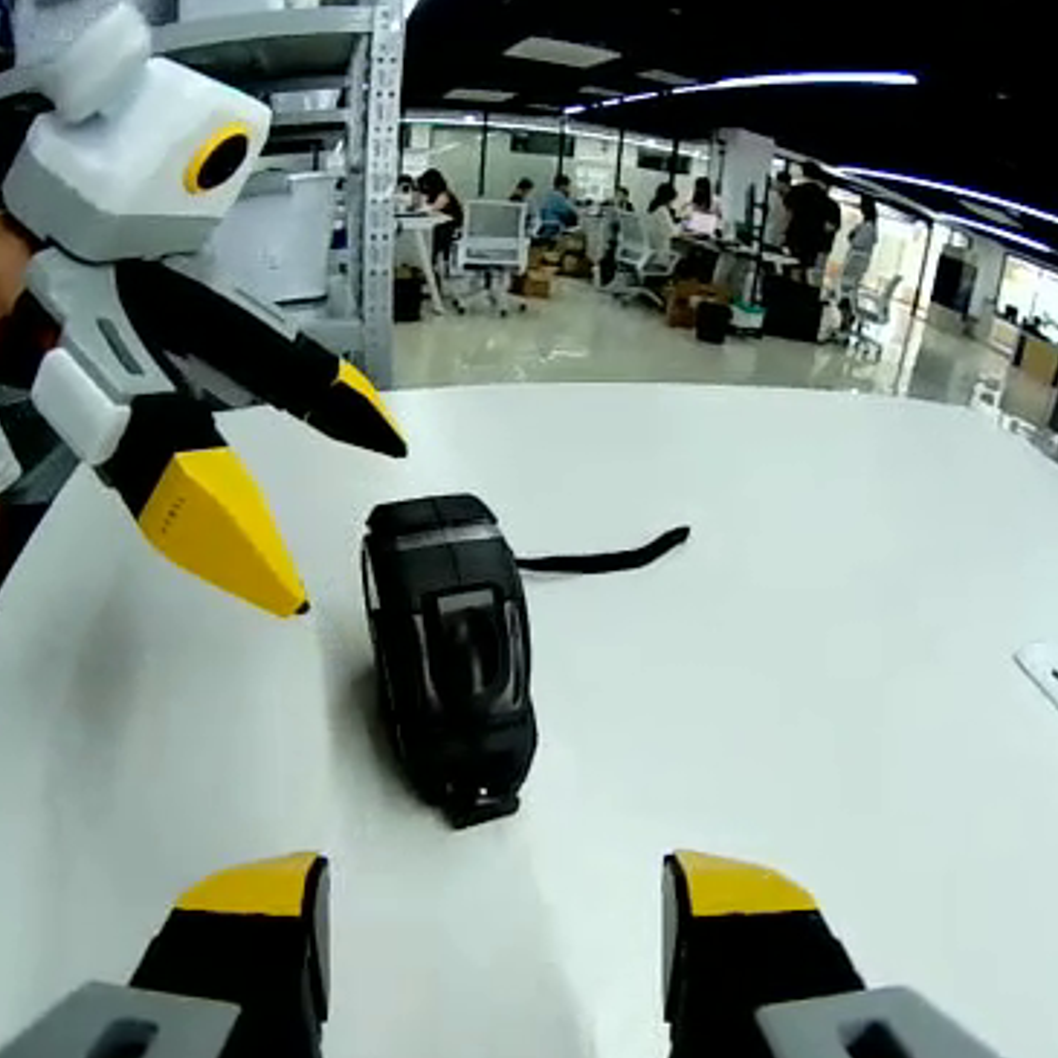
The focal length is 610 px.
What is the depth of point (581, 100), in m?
4.83
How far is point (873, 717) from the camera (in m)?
0.24
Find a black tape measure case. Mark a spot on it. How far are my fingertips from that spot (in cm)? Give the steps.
Where the fingertips would meet: at (517, 852), depth ≈ 12.5 cm
Black tape measure case: at (442, 581), depth ≈ 17.6 cm
Ahead = object depth − fingertip depth = 17.6 − 12.5 = 5.1 cm
Right of the fingertips ≈ -2.1 cm
Down from the fingertips ≈ -5.9 cm
Total distance = √(ahead² + right² + down²) = √(5.1² + (-2.1)² + (-5.9)²) = 8.1 cm
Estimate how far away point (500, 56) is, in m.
4.21
